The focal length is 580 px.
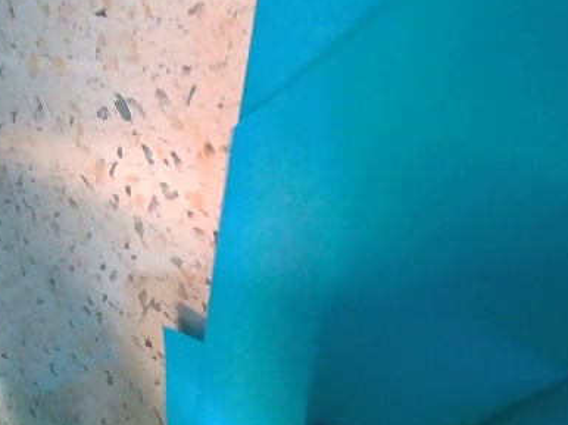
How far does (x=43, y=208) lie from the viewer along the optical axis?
0.417ft

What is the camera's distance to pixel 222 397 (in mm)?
99

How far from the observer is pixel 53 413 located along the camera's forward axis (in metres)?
0.148

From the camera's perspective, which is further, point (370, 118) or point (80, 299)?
point (80, 299)

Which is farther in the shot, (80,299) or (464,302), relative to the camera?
(80,299)

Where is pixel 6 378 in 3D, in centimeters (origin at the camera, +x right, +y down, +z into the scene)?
(-7.7, 4.6, 16.1)

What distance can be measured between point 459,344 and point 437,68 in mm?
32

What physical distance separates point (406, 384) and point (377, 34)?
4.3 centimetres

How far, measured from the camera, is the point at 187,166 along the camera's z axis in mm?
96

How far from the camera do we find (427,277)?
67 mm

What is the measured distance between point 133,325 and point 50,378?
0.144 feet

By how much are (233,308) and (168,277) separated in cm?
2.0

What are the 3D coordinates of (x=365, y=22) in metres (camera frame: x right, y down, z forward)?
(0.009, -0.021, 0.065)

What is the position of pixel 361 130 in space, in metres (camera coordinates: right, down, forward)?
(0.009, -0.010, 0.068)

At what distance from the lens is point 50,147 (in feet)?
0.394

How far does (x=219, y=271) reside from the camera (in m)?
0.092

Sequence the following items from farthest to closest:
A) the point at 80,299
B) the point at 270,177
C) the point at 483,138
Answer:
the point at 80,299 > the point at 270,177 > the point at 483,138

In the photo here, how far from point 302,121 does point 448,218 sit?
0.022m

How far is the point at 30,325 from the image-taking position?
0.473ft

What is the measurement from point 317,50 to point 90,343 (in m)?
0.089

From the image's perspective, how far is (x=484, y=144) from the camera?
0.060 m

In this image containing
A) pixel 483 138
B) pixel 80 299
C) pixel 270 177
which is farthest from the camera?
pixel 80 299

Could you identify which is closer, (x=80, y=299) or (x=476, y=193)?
(x=476, y=193)
